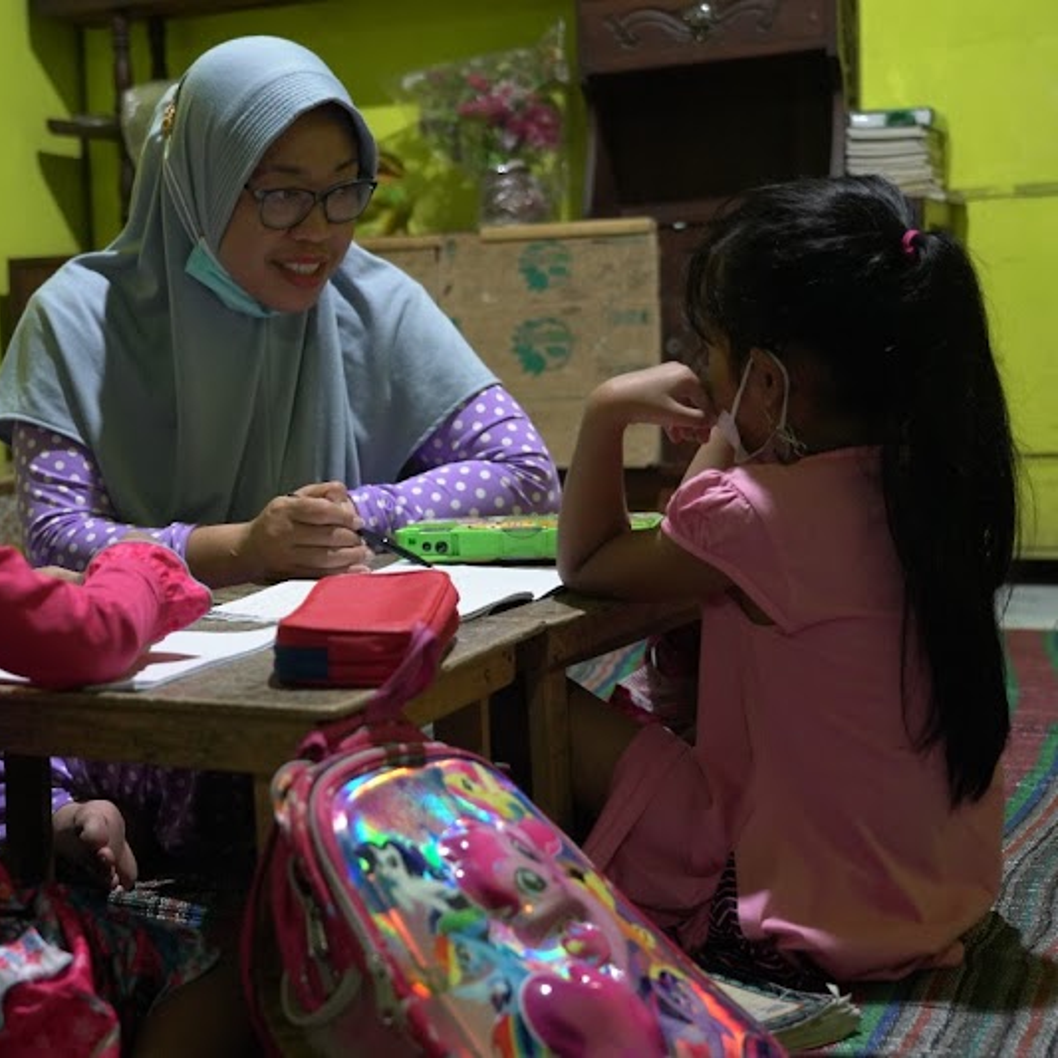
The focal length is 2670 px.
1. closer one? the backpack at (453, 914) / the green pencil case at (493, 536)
The nearer one is the backpack.
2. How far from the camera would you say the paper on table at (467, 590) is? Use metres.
Somewhere near 1.925 metres.
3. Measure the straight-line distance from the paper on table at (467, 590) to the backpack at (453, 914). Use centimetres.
The distance is about 41.0 centimetres.
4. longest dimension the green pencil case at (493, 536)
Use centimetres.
That's around 20.7 centimetres.
